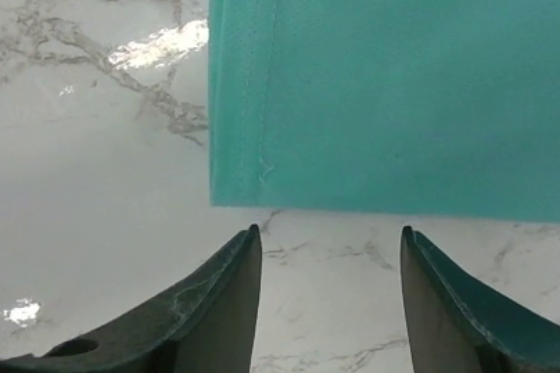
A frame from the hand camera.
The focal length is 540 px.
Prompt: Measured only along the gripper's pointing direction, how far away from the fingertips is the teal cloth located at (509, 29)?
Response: About 7 cm

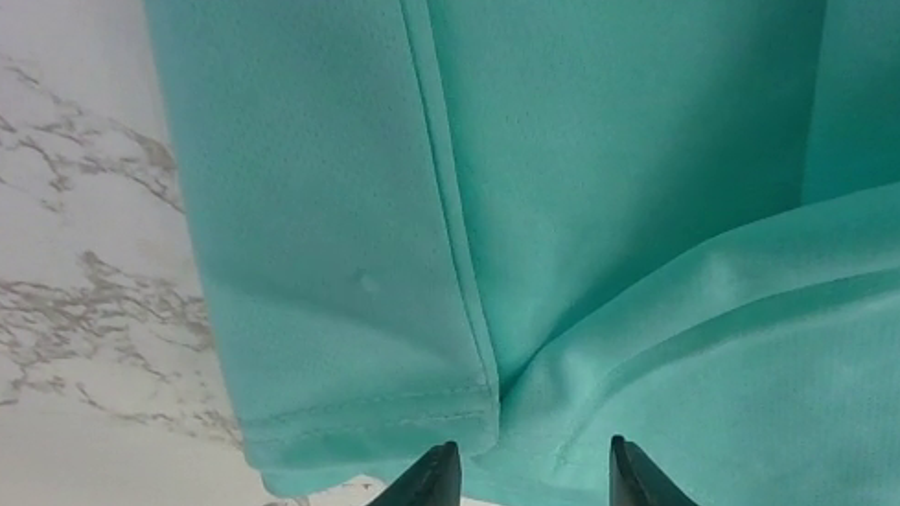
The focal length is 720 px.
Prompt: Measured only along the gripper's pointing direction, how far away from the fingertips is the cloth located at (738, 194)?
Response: About 4 cm

